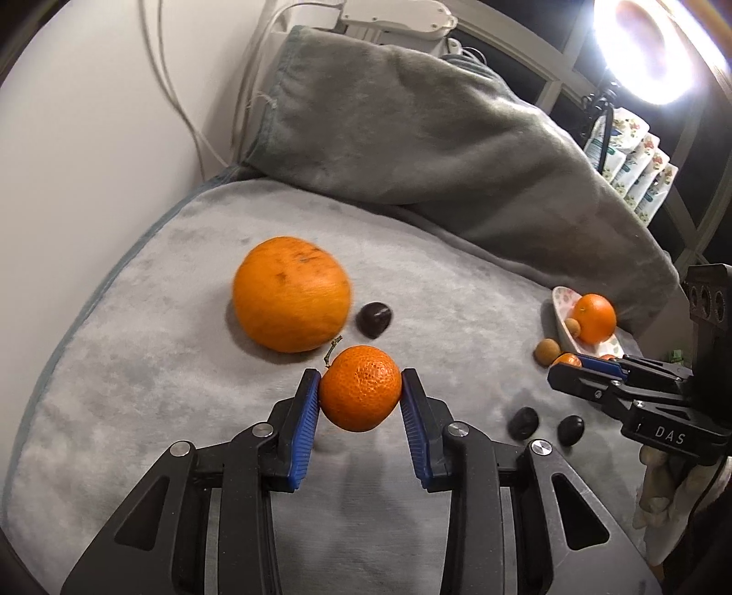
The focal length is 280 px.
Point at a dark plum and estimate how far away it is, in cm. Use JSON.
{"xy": [375, 319], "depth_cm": 19.1}
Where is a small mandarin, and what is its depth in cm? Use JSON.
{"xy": [360, 395], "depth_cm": 10.0}
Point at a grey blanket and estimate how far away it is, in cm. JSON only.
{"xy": [137, 389], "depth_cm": 11.1}
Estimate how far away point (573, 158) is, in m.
0.241
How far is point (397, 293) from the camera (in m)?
0.235
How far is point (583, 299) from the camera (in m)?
0.281
